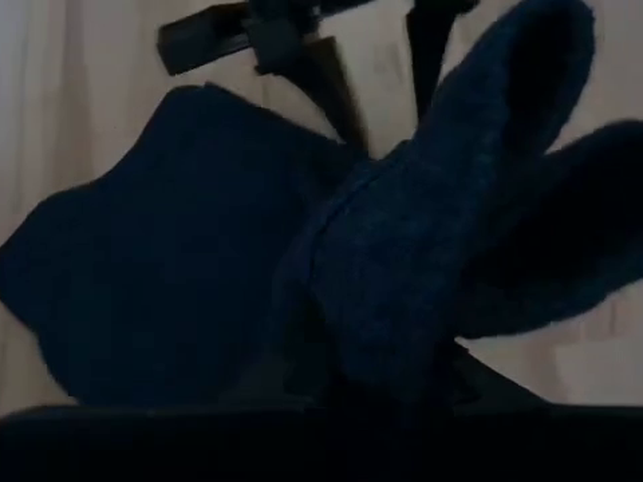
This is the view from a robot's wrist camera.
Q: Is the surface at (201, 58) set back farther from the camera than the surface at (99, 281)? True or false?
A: False.
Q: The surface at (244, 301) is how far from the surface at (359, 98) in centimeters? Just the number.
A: 14.7
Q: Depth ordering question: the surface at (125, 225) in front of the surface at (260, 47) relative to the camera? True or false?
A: False.
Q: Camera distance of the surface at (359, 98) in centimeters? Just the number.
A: 27.8
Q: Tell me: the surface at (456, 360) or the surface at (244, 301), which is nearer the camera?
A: surface at (456, 360)
